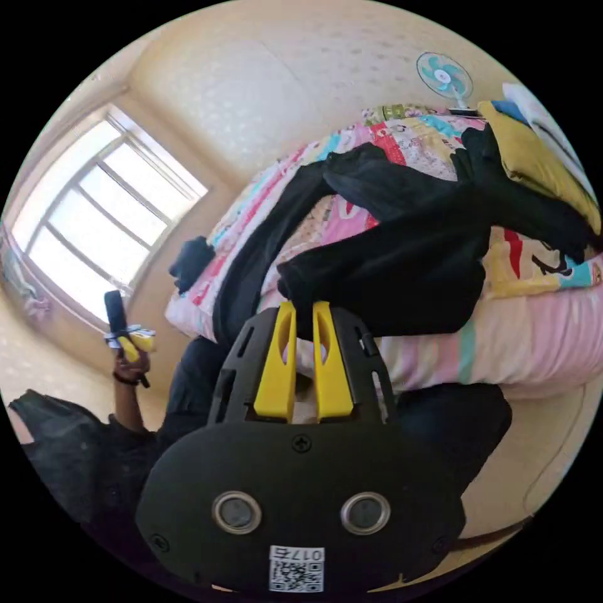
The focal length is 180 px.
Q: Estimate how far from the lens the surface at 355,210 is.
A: 14.2 in
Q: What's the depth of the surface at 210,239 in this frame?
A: 41.5 in
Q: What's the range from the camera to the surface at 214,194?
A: 60.8 in
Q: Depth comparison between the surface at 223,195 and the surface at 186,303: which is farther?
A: The surface at 223,195
